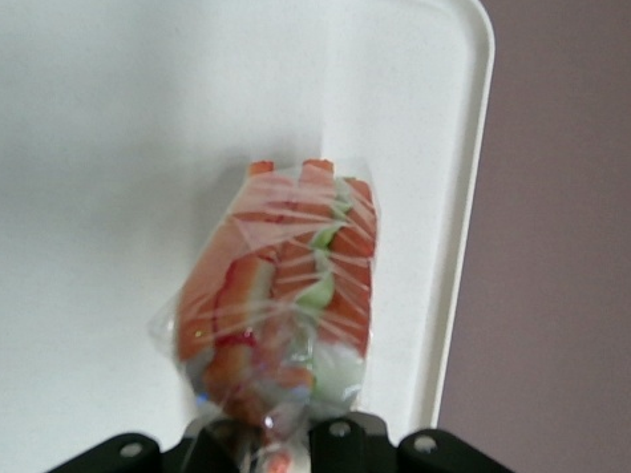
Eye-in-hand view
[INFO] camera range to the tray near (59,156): 8.7 inches
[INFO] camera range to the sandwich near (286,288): 5.0 inches
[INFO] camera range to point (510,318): 11.0 inches
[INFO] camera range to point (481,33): 10.2 inches
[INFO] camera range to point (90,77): 8.7 inches
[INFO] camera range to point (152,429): 9.5 inches
